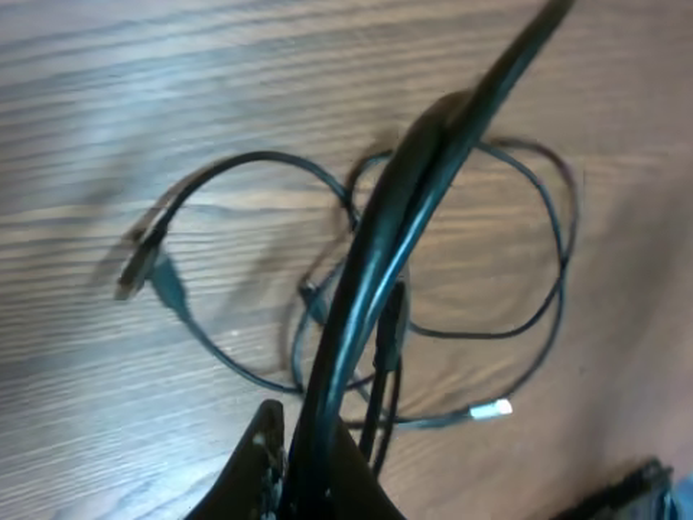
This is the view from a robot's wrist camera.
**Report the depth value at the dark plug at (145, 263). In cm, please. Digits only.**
24.1

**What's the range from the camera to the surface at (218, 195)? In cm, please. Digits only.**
25.5

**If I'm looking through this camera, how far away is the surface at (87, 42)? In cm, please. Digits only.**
20.9

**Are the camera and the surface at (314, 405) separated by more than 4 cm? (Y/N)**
Y

